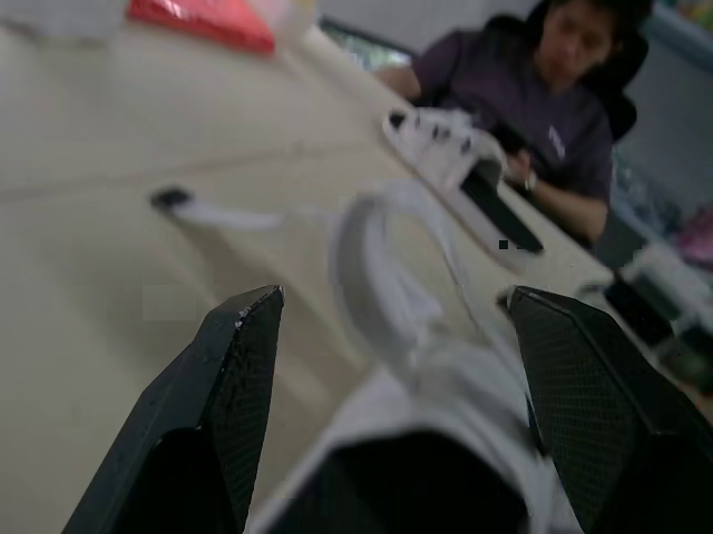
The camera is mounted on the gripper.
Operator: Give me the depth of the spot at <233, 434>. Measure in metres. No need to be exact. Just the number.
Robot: 0.07
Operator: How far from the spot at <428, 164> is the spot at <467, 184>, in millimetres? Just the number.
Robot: 52
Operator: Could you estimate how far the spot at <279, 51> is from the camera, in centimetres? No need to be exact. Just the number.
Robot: 51
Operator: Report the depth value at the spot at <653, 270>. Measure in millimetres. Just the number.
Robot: 231
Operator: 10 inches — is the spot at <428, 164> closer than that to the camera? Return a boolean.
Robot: false
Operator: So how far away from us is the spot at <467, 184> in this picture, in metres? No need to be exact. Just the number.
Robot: 0.50
